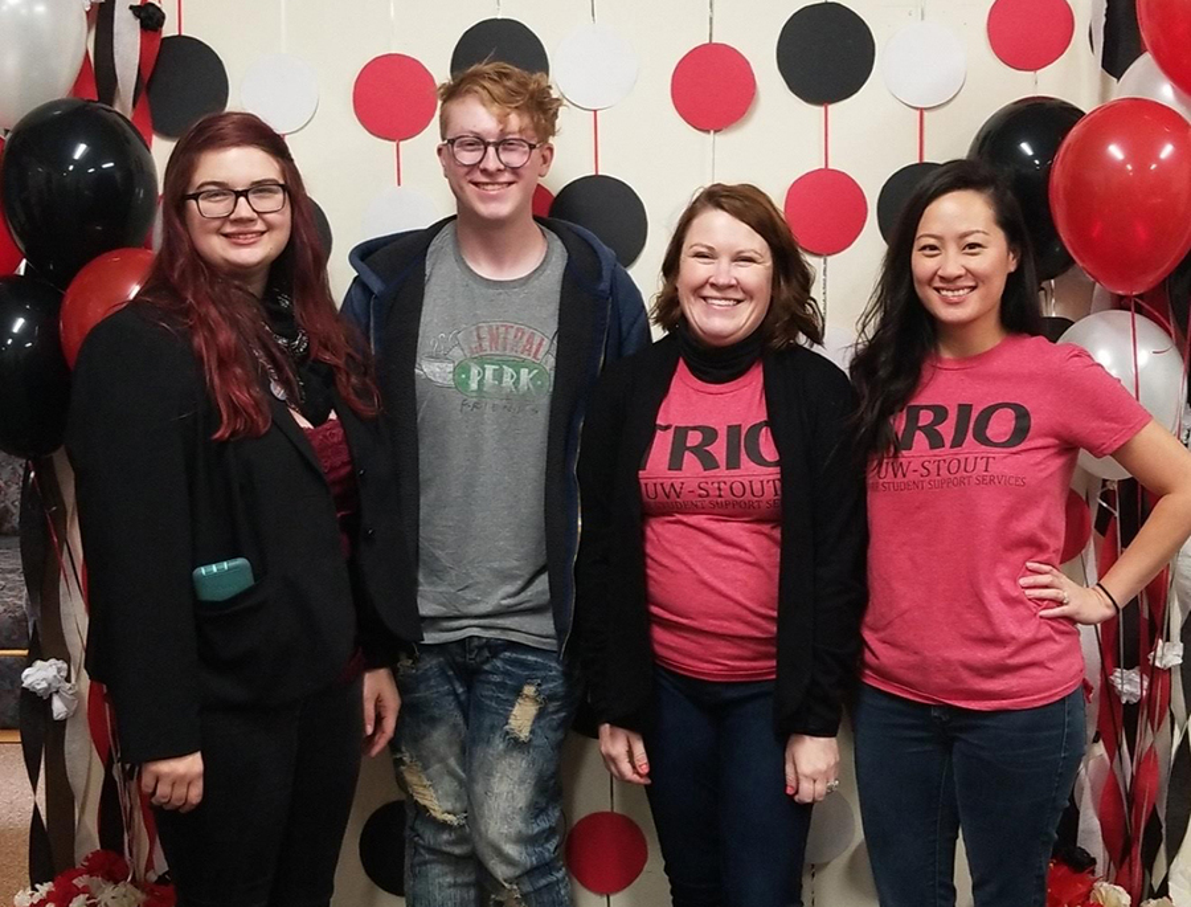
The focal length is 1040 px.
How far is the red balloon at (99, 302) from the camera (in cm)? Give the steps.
Opposite edges: (151, 250), (62, 353)
Physical size ≈ 22.2 cm
Size in the image = √((151 − 62)² + (353 − 250)²) = 136 px
Depth = focal length × physical size ÷ size in the image = 1040 × 22.2 ÷ 136 = 169.8 cm
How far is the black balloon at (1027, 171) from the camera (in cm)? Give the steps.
Opposite edges: (1053, 97), (1039, 283)
Physical size ≈ 31.7 cm
Size in the image = √((1053 − 1039)² + (283 − 97)²) = 187 px
Depth = focal length × physical size ÷ size in the image = 1040 × 31.7 ÷ 187 = 176.3 cm
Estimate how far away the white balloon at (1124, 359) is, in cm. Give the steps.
Opposite edges: (1117, 309), (1117, 481)
Physical size ≈ 28.9 cm
Size in the image = 481 − 309 = 172 px
Depth = focal length × physical size ÷ size in the image = 1040 × 28.9 ÷ 172 = 174.7 cm
